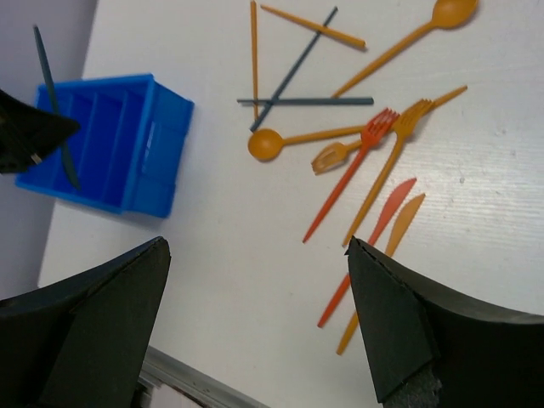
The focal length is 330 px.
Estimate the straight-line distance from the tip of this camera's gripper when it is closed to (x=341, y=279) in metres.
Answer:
0.238

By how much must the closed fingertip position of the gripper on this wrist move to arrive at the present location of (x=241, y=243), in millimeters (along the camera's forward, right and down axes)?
(290, -34, 29)

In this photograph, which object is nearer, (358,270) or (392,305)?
(392,305)

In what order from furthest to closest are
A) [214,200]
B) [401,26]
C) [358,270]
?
[214,200], [401,26], [358,270]

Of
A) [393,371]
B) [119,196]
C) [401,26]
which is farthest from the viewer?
[119,196]

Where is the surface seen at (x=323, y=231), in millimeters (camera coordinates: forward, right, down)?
(384, 59, 26)

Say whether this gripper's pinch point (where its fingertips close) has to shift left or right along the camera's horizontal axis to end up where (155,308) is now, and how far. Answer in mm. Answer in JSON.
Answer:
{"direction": "left", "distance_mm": 40}

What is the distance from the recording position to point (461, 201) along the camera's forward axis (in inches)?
12.44

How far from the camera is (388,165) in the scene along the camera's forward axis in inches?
13.82

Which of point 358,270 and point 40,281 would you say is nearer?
point 358,270

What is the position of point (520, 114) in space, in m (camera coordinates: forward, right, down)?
(0.301, 0.227, -0.087)

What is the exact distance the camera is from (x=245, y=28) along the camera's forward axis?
1.608 ft

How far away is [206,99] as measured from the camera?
0.510m

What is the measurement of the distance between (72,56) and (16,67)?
0.385 ft

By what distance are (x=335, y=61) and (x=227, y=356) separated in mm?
395

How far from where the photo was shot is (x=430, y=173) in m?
0.334

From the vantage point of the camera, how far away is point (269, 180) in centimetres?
43.1

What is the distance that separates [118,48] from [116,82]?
227 mm

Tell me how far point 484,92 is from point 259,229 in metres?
0.284

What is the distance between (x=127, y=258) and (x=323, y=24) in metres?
0.410

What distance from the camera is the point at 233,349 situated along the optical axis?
42.3 cm

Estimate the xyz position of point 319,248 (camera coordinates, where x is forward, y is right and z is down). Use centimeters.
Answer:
(38.3, 5.4, 4.5)

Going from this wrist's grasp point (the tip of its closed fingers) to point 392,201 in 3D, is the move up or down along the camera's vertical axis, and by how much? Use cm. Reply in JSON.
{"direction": "up", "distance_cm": 2.4}

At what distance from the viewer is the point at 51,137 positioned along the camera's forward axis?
1.218 ft

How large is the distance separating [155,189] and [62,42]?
485 millimetres

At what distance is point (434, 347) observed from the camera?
0.071 metres

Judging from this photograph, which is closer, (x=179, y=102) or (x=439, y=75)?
(x=439, y=75)
